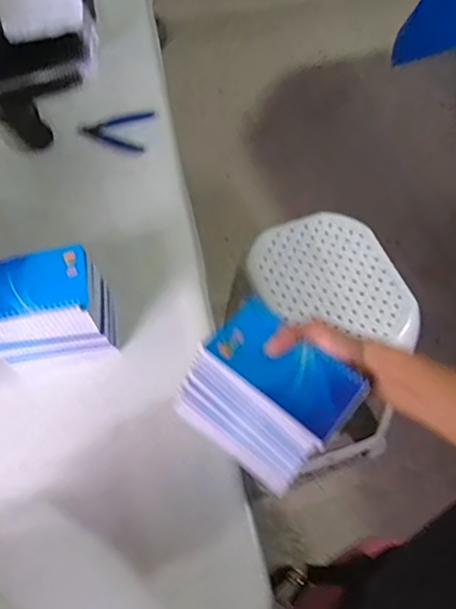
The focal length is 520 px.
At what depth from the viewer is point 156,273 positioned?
0.662m

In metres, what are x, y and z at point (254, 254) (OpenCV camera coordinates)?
(0.048, -0.091, 0.968)

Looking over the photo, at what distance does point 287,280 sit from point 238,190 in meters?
0.935

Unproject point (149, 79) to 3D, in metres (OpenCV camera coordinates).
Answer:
(-0.123, -0.350, 0.836)

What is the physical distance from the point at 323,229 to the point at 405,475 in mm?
681

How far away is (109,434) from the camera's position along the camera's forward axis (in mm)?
563

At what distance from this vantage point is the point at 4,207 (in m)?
0.744

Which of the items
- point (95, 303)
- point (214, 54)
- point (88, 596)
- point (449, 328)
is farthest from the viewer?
point (214, 54)

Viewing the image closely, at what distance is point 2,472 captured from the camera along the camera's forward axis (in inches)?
21.90

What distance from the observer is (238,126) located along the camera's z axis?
5.885 feet

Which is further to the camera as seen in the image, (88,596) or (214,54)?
(214,54)

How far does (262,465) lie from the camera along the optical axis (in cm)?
46.5

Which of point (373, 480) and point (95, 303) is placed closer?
point (95, 303)

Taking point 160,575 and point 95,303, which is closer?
point 160,575

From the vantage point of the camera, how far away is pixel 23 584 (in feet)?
1.597

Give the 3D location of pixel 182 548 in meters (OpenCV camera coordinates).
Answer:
(-0.046, 0.244, 0.505)

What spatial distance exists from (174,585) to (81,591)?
0.295ft

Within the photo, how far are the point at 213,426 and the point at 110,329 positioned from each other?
195mm

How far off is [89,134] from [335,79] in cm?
125.7

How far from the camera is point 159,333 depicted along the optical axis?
0.626 meters

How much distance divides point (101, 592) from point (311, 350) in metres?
0.307

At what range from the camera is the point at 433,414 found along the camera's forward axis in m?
0.446

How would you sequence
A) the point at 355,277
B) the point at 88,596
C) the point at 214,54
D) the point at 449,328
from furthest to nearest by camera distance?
the point at 214,54
the point at 449,328
the point at 355,277
the point at 88,596
